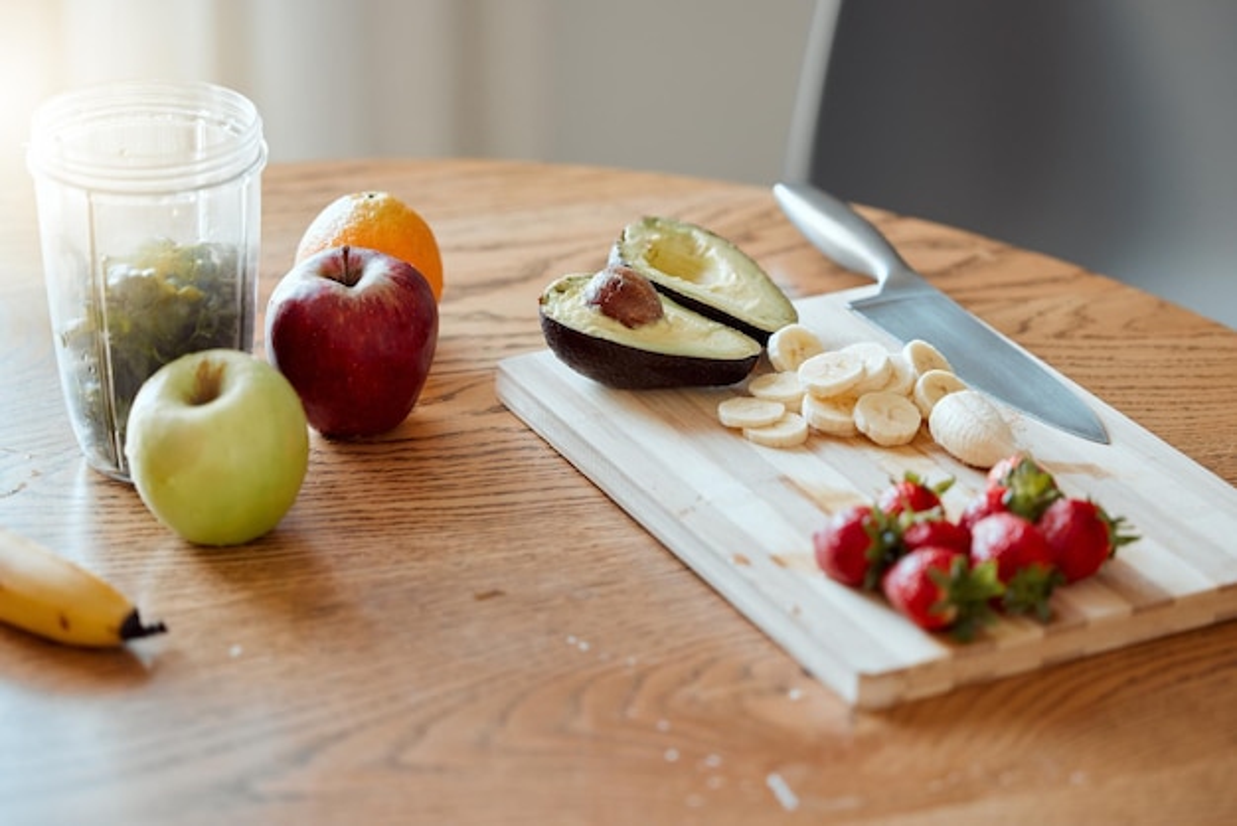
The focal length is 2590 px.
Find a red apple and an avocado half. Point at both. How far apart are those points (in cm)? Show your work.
Red apple: at (354, 338), depth ~ 113.7 cm
Avocado half: at (643, 344), depth ~ 116.5 cm
Offset across the image ~ 12.7 cm
Depth offset = 116.5 - 113.7 = 2.8 cm
Distance = sqrt(offset across the image**2 + depth offset**2) = sqrt(12.7**2 + 2.8**2) = 13.0 cm
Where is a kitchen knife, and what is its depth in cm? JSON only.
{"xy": [931, 315], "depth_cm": 126.9}
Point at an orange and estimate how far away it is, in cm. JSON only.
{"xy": [376, 232], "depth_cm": 122.6}
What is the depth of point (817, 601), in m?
1.025
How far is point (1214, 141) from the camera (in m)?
1.478
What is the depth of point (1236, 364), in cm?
128.3
